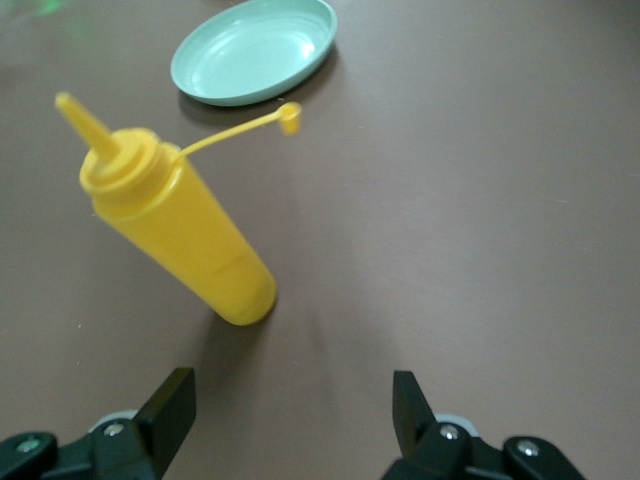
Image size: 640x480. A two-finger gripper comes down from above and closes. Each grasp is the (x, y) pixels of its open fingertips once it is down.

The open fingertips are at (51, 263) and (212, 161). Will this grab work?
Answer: No

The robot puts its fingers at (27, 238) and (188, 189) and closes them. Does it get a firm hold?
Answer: No

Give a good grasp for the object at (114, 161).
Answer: [[43, 201], [186, 118]]

